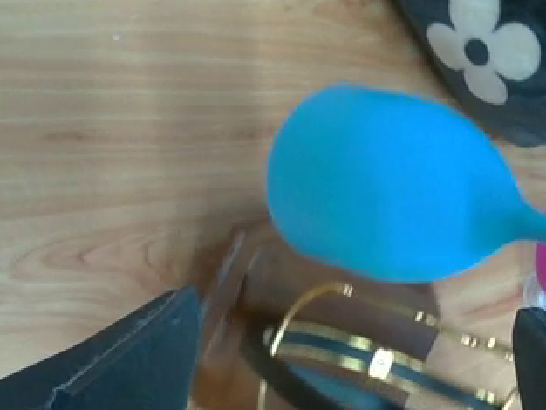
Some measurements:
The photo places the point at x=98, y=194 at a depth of 15.9 inches.
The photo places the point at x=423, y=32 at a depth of 22.5 inches.
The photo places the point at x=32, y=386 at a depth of 3.7 inches.
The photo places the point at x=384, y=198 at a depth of 10.1 inches.
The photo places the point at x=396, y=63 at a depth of 23.6 inches.
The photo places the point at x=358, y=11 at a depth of 22.4 inches.
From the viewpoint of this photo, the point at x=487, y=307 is 26.5 inches away.
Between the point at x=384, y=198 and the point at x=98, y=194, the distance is 8.1 inches.
